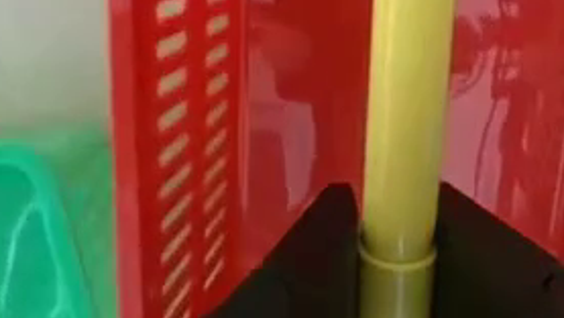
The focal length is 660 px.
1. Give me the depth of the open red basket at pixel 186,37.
0.13 meters.
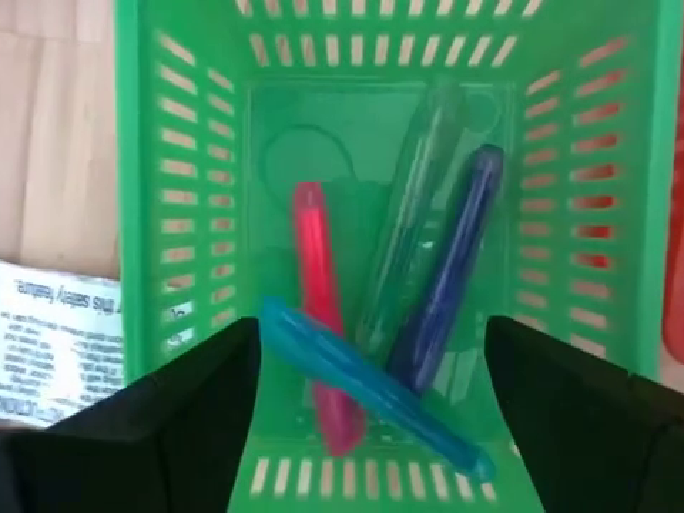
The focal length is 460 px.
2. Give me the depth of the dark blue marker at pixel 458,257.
0.14 meters.
